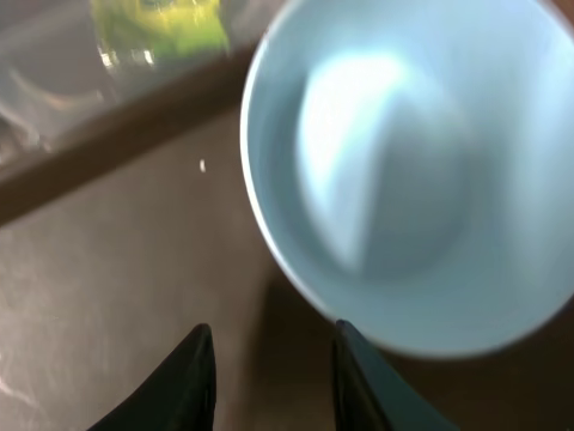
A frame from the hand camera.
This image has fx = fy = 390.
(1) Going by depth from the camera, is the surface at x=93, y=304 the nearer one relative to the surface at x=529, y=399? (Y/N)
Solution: Y
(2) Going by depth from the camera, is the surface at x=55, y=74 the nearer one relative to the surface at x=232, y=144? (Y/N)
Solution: Y
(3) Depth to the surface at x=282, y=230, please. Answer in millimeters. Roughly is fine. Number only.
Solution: 140
